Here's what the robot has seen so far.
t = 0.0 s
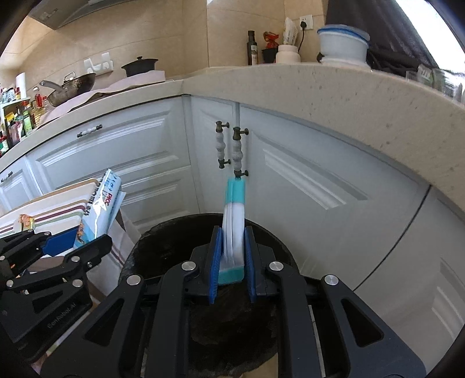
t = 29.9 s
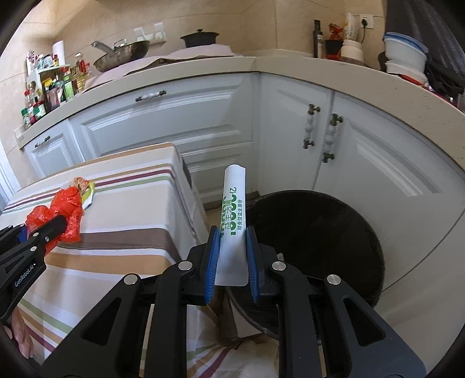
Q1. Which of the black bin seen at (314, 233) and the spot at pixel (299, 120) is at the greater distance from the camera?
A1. The spot at pixel (299, 120)

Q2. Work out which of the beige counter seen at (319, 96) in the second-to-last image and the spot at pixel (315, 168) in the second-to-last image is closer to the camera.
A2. The beige counter seen at (319, 96) in the second-to-last image

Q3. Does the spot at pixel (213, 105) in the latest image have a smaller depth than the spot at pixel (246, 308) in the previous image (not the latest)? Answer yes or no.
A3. No

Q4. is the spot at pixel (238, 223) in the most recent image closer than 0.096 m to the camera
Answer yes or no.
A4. No

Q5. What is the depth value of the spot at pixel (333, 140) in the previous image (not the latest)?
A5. ~0.170 m

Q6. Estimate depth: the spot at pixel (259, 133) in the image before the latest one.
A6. ~0.304 m

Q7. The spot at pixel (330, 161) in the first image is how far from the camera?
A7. ~0.184 m

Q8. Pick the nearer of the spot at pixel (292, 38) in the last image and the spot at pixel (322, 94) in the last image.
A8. The spot at pixel (322, 94) in the last image

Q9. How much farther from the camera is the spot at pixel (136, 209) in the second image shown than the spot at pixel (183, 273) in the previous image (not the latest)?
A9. 0.146 m

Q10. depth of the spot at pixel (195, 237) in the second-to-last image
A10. ~0.337 m

